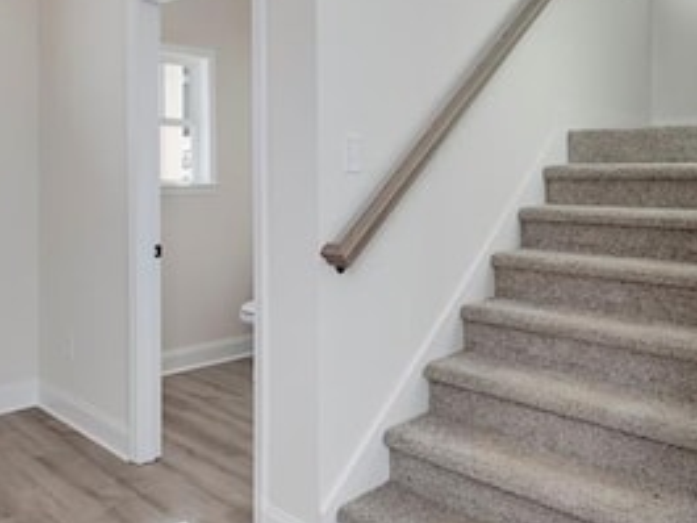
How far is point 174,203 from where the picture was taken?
14.1 ft

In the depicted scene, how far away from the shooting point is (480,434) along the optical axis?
8.25ft

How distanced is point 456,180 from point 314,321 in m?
0.89

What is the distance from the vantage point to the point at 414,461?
2473 mm

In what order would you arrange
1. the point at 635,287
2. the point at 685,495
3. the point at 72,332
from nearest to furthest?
the point at 685,495 → the point at 635,287 → the point at 72,332

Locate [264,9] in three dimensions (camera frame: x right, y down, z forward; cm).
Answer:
(-29, -87, 224)

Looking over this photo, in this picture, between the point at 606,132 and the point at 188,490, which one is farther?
the point at 606,132

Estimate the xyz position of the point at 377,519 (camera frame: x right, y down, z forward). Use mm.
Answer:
(51, 783, 2287)

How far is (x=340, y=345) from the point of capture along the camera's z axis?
7.58ft

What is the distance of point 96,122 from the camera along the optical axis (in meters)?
3.04

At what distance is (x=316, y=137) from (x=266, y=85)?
0.95ft

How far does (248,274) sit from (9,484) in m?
2.43

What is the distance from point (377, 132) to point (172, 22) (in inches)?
93.3

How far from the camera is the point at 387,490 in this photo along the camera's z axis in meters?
2.47

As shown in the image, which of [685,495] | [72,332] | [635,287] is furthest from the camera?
[72,332]

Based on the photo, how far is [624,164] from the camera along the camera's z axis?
341cm

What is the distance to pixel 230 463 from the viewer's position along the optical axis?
10.0ft

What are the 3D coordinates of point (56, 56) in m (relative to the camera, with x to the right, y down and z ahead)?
(-1.53, -1.08, 3.23)

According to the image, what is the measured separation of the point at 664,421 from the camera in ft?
7.16

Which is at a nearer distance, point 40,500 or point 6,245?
point 40,500

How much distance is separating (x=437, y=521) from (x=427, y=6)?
1.75m

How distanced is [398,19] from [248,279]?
2739 millimetres
